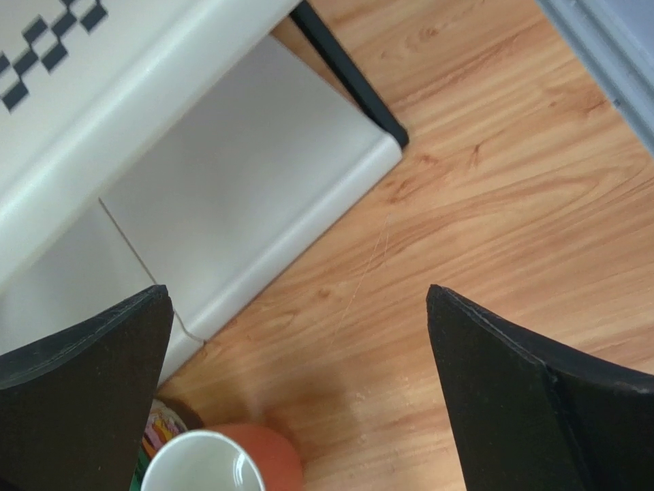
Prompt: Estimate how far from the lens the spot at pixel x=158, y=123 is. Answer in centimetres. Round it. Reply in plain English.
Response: In this image, the depth of the spot at pixel x=158, y=123 is roughly 17 centimetres.

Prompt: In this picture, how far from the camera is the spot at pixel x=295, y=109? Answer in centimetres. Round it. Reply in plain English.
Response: In this image, the depth of the spot at pixel x=295, y=109 is roughly 38 centimetres.

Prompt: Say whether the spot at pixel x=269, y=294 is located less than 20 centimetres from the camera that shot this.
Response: No

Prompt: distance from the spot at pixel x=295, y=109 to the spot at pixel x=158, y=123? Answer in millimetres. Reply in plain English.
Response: The straight-line distance between the spot at pixel x=295, y=109 and the spot at pixel x=158, y=123 is 222 millimetres.

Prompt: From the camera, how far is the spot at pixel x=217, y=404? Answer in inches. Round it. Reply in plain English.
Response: The distance between the lens and the spot at pixel x=217, y=404 is 14 inches.

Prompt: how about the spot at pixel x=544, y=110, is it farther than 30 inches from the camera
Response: No

